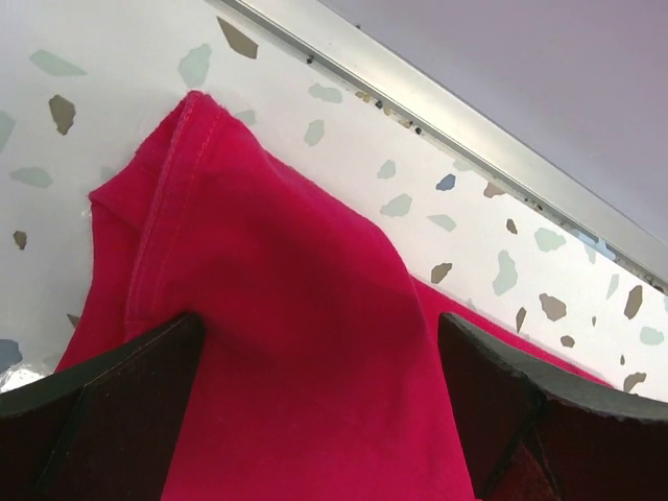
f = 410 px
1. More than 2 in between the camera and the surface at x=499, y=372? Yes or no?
Yes
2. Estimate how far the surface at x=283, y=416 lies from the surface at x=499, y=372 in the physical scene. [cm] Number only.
9.3
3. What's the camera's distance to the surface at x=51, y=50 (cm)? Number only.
13.3
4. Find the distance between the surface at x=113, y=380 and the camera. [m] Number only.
0.089
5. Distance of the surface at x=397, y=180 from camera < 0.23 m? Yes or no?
Yes
